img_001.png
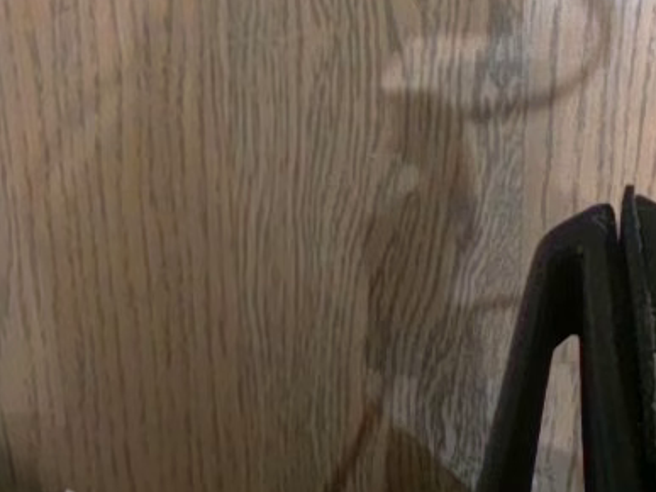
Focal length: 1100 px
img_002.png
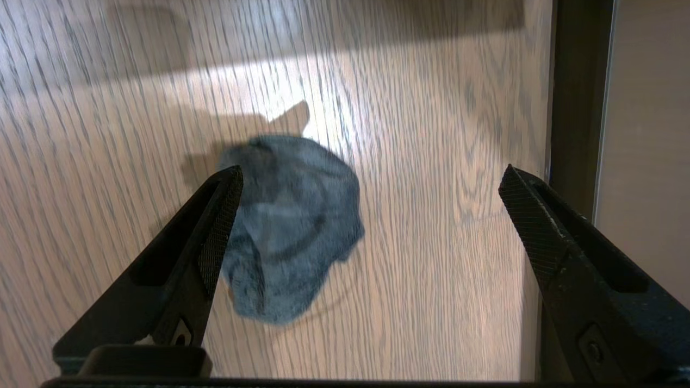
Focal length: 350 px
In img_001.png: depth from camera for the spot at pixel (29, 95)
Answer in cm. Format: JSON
{"result_cm": 48.7}
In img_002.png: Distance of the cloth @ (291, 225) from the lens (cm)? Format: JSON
{"result_cm": 25.3}
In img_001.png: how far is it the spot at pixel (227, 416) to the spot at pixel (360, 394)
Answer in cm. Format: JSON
{"result_cm": 6.5}
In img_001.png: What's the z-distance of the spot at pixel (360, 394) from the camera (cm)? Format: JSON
{"result_cm": 51.4}
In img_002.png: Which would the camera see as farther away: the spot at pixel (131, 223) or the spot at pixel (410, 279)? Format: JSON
{"result": "spot at pixel (410, 279)"}
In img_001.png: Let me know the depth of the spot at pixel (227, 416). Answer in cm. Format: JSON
{"result_cm": 53.1}
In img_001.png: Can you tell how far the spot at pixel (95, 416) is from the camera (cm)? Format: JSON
{"result_cm": 54.4}
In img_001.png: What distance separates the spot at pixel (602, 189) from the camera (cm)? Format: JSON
{"result_cm": 45.3}
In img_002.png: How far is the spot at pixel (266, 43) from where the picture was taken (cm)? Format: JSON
{"result_cm": 27.6}
